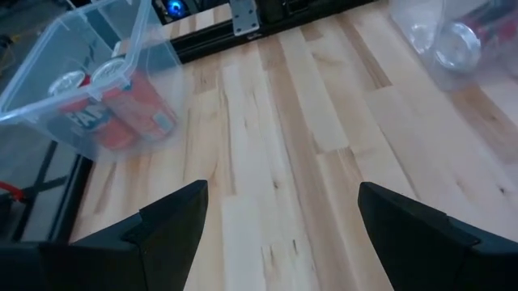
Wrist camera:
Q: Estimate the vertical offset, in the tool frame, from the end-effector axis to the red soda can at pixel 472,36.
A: up by 78 mm
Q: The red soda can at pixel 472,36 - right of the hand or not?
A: yes
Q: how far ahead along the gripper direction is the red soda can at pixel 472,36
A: 305 mm
